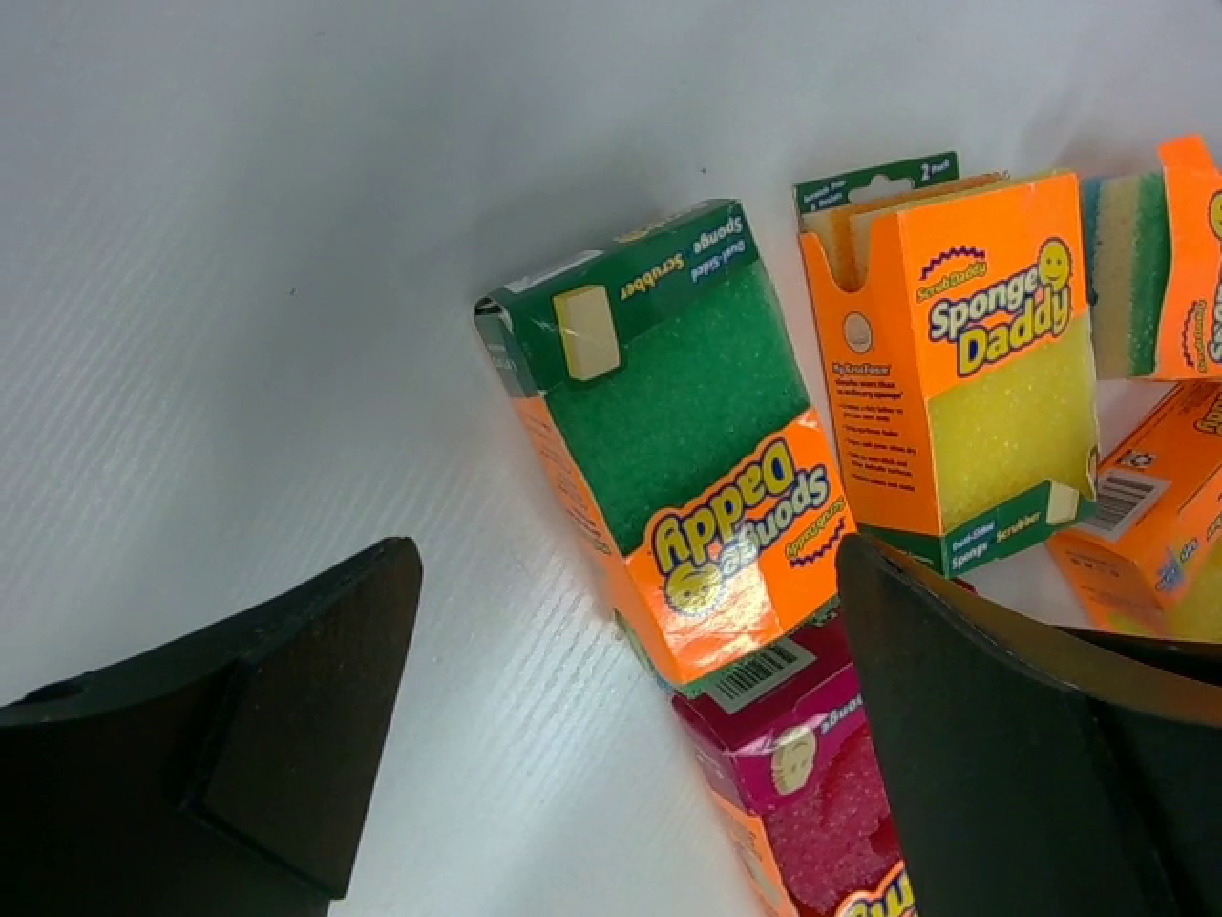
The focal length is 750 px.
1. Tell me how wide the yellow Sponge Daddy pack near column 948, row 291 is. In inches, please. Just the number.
3.3
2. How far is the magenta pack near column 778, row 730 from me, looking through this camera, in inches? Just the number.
9.0
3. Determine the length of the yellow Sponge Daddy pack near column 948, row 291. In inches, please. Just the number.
5.6
